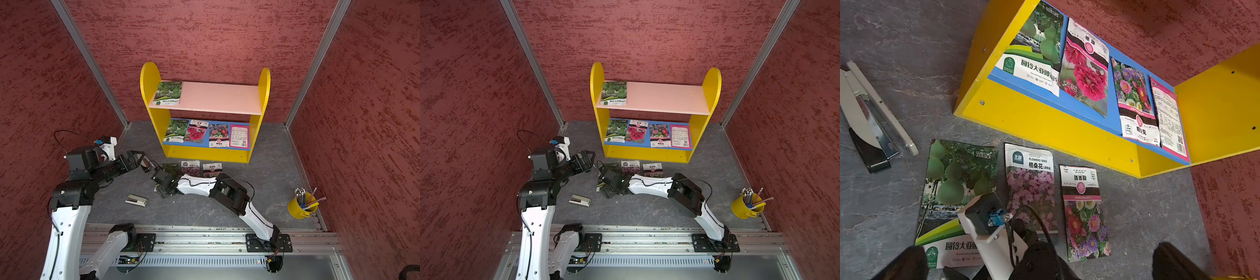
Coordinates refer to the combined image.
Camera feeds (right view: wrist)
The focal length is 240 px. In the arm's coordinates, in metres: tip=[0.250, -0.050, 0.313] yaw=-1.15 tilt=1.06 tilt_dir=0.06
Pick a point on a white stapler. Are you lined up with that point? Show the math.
White stapler: at (868, 117)
Where the gripper would land if lowered straight down: (918, 254)
Gap right in the picture ≈ -0.102 m
Gap up in the picture ≈ 0.156 m
Picture right, in the arm's axes = (cos(yaw), sin(yaw)) = (cos(-1.15), sin(-1.15)) = (0.408, -0.913)
Picture up, in the arm's axes = (-sin(yaw), cos(yaw)) = (0.913, 0.408)
Move = gap right × picture right + gap up × picture up = -0.102 × (0.408, -0.913) + 0.156 × (0.913, 0.408) = (0.101, 0.157) m
New position = tip + move = (0.250, -0.050) + (0.101, 0.157) = (0.351, 0.107) m
Distance to move = √(0.101² + 0.157²) = 0.187 m
Lined up (within 0.02 m)? 0.187 ≥ 0.02, so no
